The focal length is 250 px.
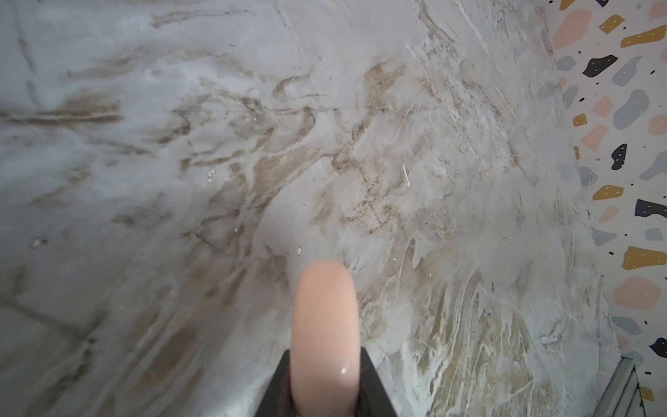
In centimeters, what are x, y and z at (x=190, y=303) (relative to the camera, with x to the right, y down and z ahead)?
(-6.4, 4.0, 10.7)

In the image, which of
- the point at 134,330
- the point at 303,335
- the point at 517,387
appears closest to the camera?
the point at 303,335

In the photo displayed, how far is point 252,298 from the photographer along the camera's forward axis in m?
0.122

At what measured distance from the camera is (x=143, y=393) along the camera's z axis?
0.302ft

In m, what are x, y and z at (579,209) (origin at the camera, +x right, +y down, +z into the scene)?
(0.425, 0.002, 0.454)

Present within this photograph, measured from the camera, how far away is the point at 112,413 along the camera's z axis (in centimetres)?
8.6

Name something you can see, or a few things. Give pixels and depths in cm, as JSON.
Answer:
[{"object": "pale pink round charging case", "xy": [324, 327], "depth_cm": 6.7}]

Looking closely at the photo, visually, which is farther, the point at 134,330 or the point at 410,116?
the point at 410,116

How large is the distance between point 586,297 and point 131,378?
1.868ft

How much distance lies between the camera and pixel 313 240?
0.484 ft

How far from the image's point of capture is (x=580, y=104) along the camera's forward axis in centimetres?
54.5

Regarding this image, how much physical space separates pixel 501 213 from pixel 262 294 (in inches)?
10.85

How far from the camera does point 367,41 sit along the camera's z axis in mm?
208

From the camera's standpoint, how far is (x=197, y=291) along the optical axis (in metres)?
0.109

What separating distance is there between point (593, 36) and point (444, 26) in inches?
18.67

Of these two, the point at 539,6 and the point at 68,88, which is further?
the point at 539,6

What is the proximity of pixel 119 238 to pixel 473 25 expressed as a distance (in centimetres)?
41.1

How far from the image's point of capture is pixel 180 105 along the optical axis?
12.0 centimetres
